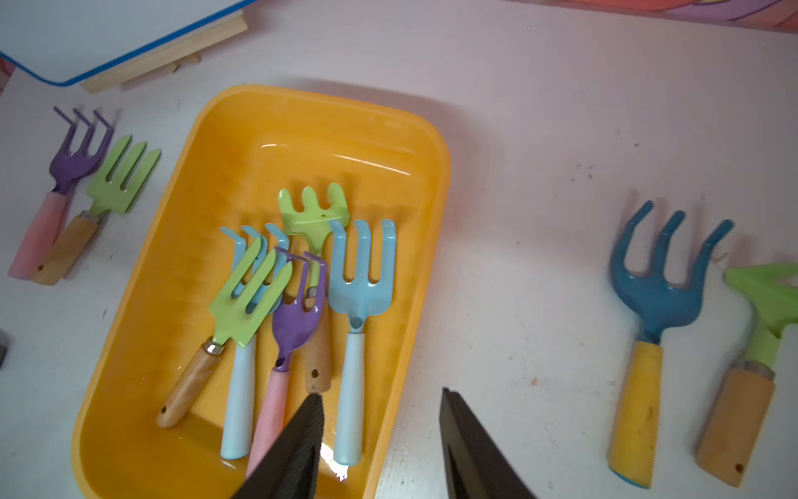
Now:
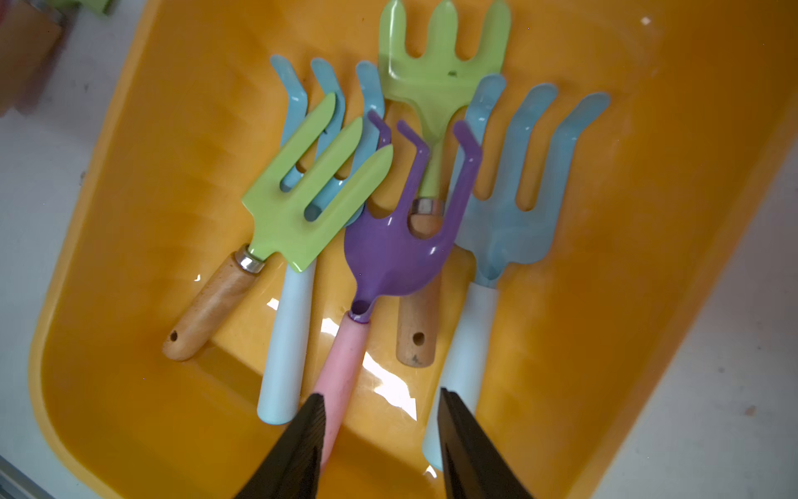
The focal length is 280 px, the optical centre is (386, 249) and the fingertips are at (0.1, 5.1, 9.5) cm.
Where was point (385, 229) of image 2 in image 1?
[293, 309]
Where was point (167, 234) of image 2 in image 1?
[162, 338]
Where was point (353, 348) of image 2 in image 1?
[277, 389]
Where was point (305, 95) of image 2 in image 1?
[244, 240]
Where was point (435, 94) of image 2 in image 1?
[316, 227]
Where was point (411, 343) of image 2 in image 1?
[311, 378]
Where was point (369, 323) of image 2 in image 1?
[288, 371]
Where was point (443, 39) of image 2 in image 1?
[312, 201]
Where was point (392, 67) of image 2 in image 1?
[289, 218]
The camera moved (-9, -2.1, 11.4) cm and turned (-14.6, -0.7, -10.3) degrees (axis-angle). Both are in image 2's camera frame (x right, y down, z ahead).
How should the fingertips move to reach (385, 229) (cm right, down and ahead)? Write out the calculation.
Same point in image 1: (293, 309)
Lens distortion: small
With the camera's turn undone = (293, 309) rotated by (14.6, 0.7, 10.3) degrees = (295, 220)
Shift in x = 295 − 385 = -90 px
Pixels from centre = 295 − 386 = -91 px
Depth = (focal length × move right − pixels from centre × move ahead) ÷ shift = (280 × (-9) − (-91) × 11.4) ÷ (-90) = (-2520 − (-1037.4)) ÷ (-90) = -1482.6 ÷ (-90) = 16.5 cm
Right of the camera = (x − centre x) × depth ÷ focal length = (385 − 386) × 16.5 ÷ 280 = -0.1 cm
Down from the camera = (y − centre y) × depth ÷ focal length = (229 − 249) × 16.5 ÷ 280 = -1.2 cm
From the fingertips = (right, down, depth) − fingertips = (-0.1, -1.2, 16.5) − (0.1, 5.1, 9.5) = (-0.2, -6.3, 7.0) cm
If I closed now, would that point be between the fingertips? no
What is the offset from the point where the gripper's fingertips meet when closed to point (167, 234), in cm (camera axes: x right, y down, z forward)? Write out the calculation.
Same point in image 1: (162, 338)
Lens distortion: small
With the camera's turn undone = (162, 338) rotated by (14.6, 0.7, 10.3) degrees = (168, 225)
Shift in y = 225 − 234 = -9 px, too small to triangulate
Depth by eye ≈ 17.9 cm
Right of the camera = (x − centre x) × depth ÷ focal length = (167 − 386) × 17.9 ÷ 280 = -14.0 cm
Down from the camera = (y − centre y) × depth ÷ focal length = (234 − 249) × 17.9 ÷ 280 = -1.0 cm
From the fingertips = (right, down, depth) − fingertips = (-14.0, -1.0, 17.9) − (0.1, 5.1, 9.5) = (-14.1, -6.1, 8.4) cm
If I closed now, would that point be between the fingertips? no
